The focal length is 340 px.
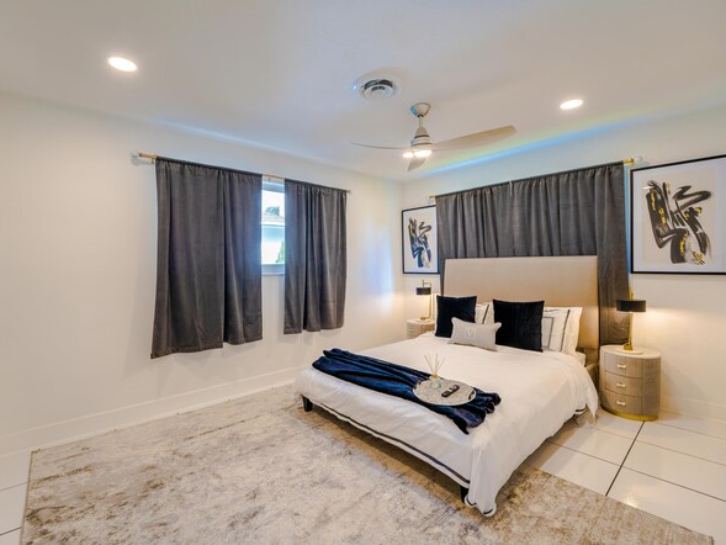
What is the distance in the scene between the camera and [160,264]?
3.09 m

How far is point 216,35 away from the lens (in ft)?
6.32

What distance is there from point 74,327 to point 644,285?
5.06 metres

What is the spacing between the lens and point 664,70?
92.4 inches

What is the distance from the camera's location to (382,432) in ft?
7.65

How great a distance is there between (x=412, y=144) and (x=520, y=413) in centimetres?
202

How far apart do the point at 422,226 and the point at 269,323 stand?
2.64 metres

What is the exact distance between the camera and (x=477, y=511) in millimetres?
1894

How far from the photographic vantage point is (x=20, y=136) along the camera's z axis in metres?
2.60

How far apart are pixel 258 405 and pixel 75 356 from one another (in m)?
1.58

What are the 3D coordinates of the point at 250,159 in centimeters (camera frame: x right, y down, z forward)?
(-125, -125, 379)

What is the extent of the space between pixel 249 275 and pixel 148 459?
1.83 metres

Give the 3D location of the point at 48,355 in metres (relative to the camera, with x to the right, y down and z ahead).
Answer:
(-2.50, 0.66, 2.71)

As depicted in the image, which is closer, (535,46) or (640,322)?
(535,46)

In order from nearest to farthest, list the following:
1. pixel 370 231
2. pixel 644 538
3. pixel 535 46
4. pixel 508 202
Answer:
pixel 644 538 < pixel 535 46 < pixel 508 202 < pixel 370 231

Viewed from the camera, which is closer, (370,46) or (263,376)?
(370,46)

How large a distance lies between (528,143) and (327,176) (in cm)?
241

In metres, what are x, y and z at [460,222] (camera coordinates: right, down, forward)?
(1.29, -0.66, 4.53)

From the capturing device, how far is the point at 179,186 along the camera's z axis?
322cm

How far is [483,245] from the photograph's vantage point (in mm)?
4339

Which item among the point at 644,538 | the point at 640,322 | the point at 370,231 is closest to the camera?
the point at 644,538

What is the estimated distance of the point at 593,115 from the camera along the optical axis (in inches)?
120
